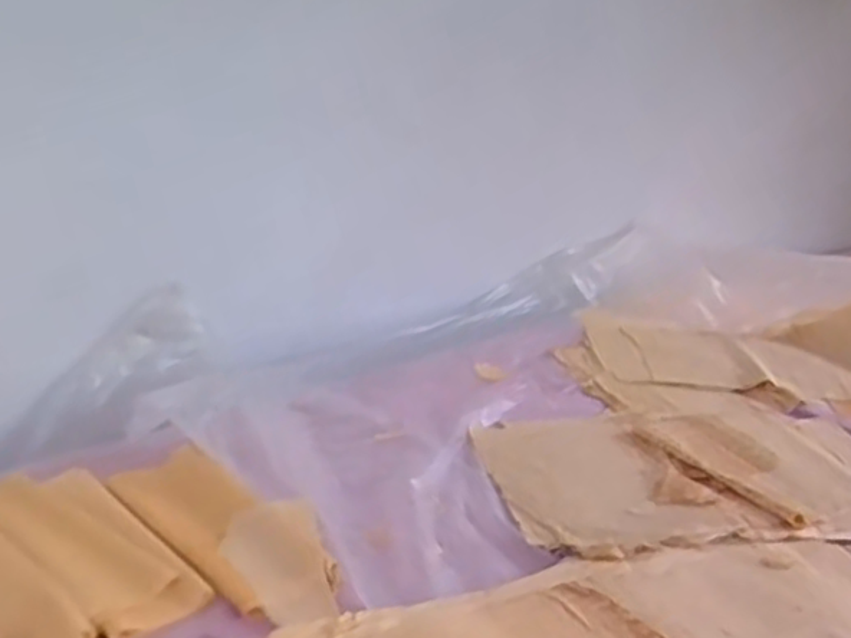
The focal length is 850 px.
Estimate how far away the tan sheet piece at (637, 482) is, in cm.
106.1
